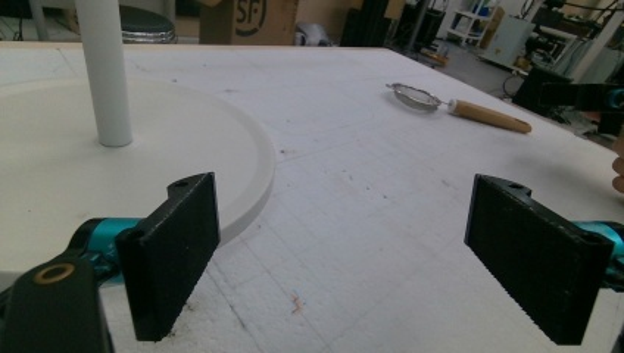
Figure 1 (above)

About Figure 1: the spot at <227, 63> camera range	0.400 m.
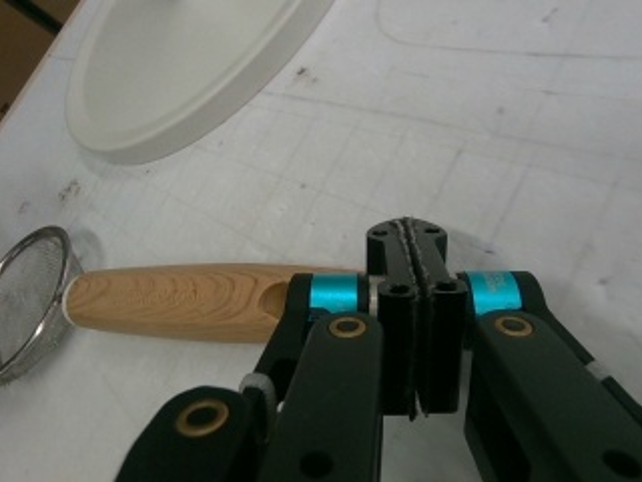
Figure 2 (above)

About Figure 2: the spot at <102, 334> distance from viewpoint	0.178 m.
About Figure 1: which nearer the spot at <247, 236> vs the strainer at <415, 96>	The spot at <247, 236>.
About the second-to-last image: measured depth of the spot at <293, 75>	0.423 m.
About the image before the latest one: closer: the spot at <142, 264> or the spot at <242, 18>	The spot at <142, 264>.
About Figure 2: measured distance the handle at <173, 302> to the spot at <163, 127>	0.096 m.
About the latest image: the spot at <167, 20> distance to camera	0.233 m.
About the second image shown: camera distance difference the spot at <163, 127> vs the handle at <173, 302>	0.065 m.
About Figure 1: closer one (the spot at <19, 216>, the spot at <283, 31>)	The spot at <19, 216>.
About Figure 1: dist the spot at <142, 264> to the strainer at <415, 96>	0.441 m.
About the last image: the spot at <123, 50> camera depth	0.251 m.
